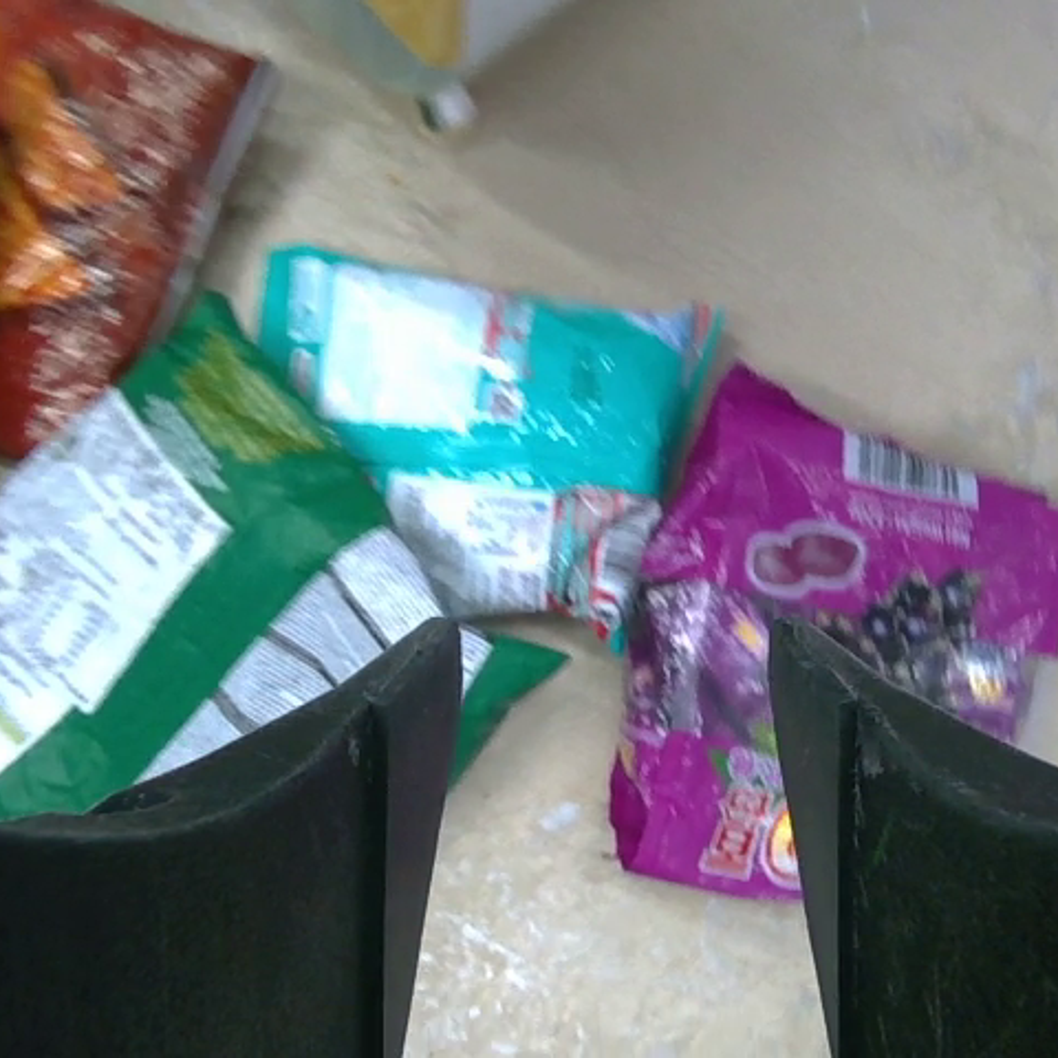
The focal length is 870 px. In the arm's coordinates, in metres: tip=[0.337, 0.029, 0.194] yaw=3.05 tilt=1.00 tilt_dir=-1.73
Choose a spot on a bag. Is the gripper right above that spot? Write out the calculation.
Bag: at (113, 120)
Where the gripper would land: (572, 630)
Error right in the picture: about -0.161 m
Error up in the picture: about 0.175 m
Picture right, in the arm's axes = (cos(yaw), sin(yaw)) = (cos(3.05), sin(3.05)) = (-0.996, 0.091)
Picture up, in the arm's axes = (-sin(yaw), cos(yaw)) = (-0.091, -0.996)
Move = error right * picture right + error up * picture up = -0.161 * (-0.996, 0.091) + 0.175 * (-0.091, -0.996) = (0.144, -0.189) m
Goal = tip + move = (0.337, 0.029) + (0.144, -0.189) = (0.481, -0.160) m
Length of the move = sqrt(0.144^2 + (-0.189)^2) = 0.238 m
Lined up (within 0.02 m)? 0.238 >= 0.02, so no
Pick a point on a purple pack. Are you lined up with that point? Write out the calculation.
Purple pack: at (937, 567)
Where the gripper would land: (572, 630)
Error right in the picture: about 0.119 m
Error up in the picture: about 0.020 m
Picture right, in the arm's axes = (cos(yaw), sin(yaw)) = (cos(3.05), sin(3.05)) = (-0.996, 0.091)
Picture up, in the arm's axes = (-sin(yaw), cos(yaw)) = (-0.091, -0.996)
Move = error right * picture right + error up * picture up = 0.119 * (-0.996, 0.091) + 0.020 * (-0.091, -0.996) = (-0.120, -0.009) m
Goal = tip + move = (0.337, 0.029) + (-0.120, -0.009) = (0.217, 0.020) m
Length of the move = sqrt((-0.120)^2 + (-0.009)^2) = 0.120 m
Lined up (within 0.02 m)? 0.120 >= 0.02, so no
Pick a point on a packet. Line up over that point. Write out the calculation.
Packet: at (144, 578)
Where the gripper would land: (572, 630)
Error right in the picture: about -0.143 m
Error up in the picture: about 0.017 m
Picture right, in the arm's axes = (cos(yaw), sin(yaw)) = (cos(3.05), sin(3.05)) = (-0.996, 0.091)
Picture up, in the arm's axes = (-sin(yaw), cos(yaw)) = (-0.091, -0.996)
Move = error right * picture right + error up * picture up = -0.143 * (-0.996, 0.091) + 0.017 * (-0.091, -0.996) = (0.141, -0.030) m
Goal = tip + move = (0.337, 0.029) + (0.141, -0.030) = (0.478, -0.001) m
Length of the move = sqrt(0.141^2 + (-0.030)^2) = 0.144 m
Already lined up (within 0.02 m)? 0.144 >= 0.02, so no
